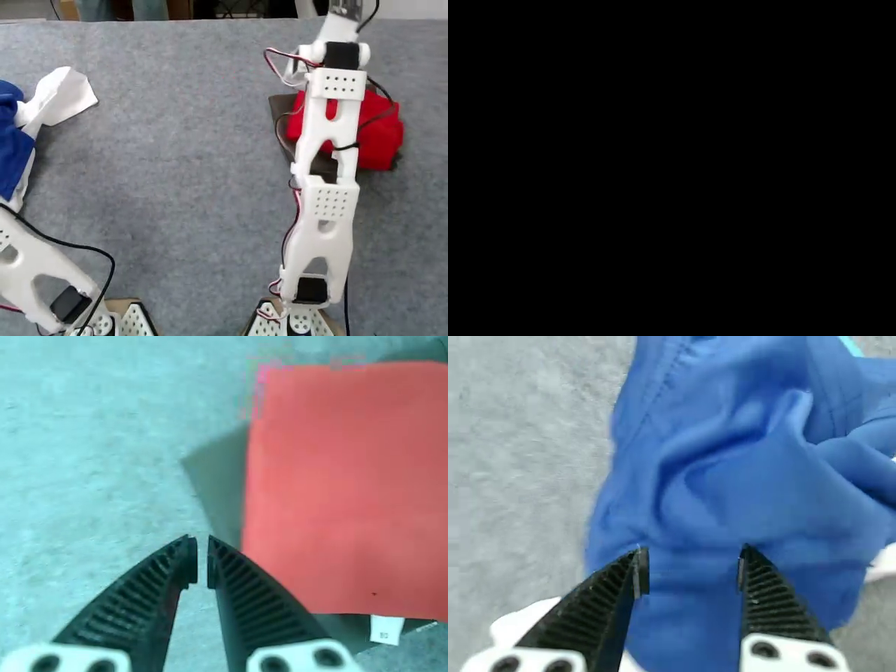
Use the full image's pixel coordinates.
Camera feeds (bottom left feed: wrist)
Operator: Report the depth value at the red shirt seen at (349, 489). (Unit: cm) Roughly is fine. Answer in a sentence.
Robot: The red shirt seen at (349, 489) lies at roughly 18 cm from the camera.
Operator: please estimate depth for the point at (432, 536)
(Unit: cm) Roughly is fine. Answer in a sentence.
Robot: The point at (432, 536) lies at roughly 17 cm from the camera.
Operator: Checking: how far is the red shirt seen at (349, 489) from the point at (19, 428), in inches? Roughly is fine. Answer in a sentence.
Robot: The straight-line distance between the red shirt seen at (349, 489) and the point at (19, 428) is 9 in.
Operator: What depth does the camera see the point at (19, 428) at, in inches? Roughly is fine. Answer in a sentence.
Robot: The distance between the lens and the point at (19, 428) is 10 in.
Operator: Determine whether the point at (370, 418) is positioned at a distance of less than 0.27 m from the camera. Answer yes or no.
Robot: yes
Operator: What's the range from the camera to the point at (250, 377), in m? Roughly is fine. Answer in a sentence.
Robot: The point at (250, 377) is at a depth of 0.22 m.
